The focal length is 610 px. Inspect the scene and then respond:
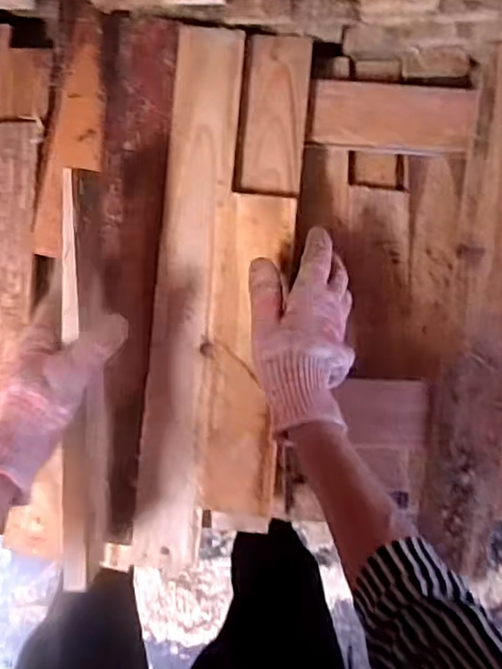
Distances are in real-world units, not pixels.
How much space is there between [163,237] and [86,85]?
173 mm

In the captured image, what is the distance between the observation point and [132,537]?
1.910 ft

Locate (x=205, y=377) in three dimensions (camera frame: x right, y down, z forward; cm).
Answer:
(-4.6, 3.5, 57.8)

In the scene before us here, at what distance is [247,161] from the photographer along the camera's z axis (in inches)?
23.03

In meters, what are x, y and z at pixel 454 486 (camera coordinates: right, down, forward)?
(0.183, 0.133, 0.611)

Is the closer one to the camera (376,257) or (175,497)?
(175,497)

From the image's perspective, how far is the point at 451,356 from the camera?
606mm

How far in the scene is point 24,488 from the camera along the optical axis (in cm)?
43.7

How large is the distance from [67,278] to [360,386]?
323 mm

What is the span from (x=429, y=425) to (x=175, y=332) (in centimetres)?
25.7

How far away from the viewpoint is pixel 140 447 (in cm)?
57.6

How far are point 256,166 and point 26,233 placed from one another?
0.769ft

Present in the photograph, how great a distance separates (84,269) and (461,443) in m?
0.38

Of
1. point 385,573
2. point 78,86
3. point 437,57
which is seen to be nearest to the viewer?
point 385,573

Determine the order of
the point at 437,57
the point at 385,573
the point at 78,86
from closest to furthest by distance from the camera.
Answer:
the point at 385,573
the point at 78,86
the point at 437,57

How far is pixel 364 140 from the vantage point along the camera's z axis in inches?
24.00

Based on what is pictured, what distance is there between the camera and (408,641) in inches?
16.03

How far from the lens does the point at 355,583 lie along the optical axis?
0.44 meters

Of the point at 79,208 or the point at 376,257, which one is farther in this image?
the point at 376,257

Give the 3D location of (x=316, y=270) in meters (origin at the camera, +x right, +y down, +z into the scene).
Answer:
(0.053, -0.059, 0.523)

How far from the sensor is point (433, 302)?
65.8 cm

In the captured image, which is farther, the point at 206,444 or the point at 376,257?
the point at 376,257
